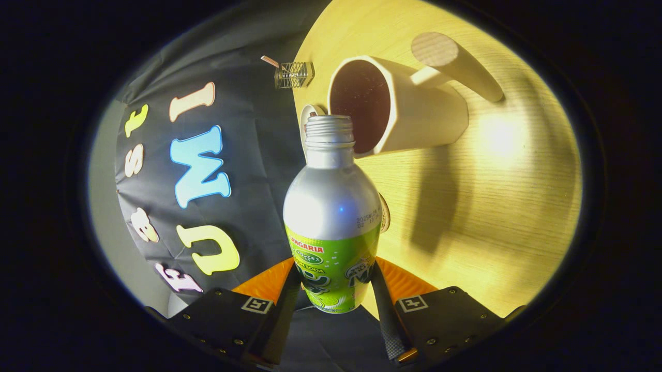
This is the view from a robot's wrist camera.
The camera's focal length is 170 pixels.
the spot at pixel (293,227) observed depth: 0.09 m
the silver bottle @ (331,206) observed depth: 0.08 m
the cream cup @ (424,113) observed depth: 0.09 m
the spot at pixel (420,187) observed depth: 0.21 m
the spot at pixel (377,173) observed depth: 0.29 m
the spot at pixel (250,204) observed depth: 0.66 m
